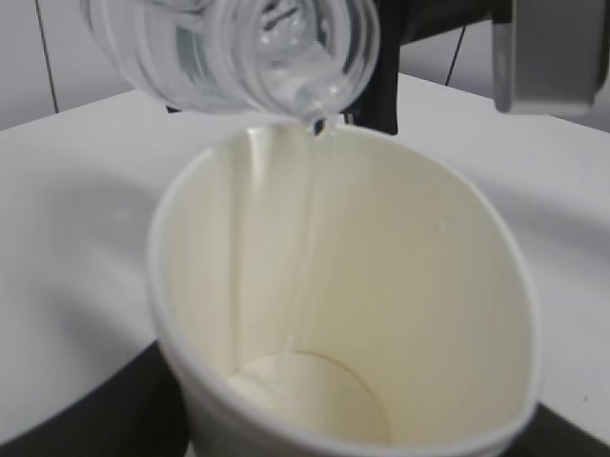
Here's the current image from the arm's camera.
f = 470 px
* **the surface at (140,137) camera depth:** 15 in.
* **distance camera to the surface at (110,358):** 8 in.
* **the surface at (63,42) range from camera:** 16 in.
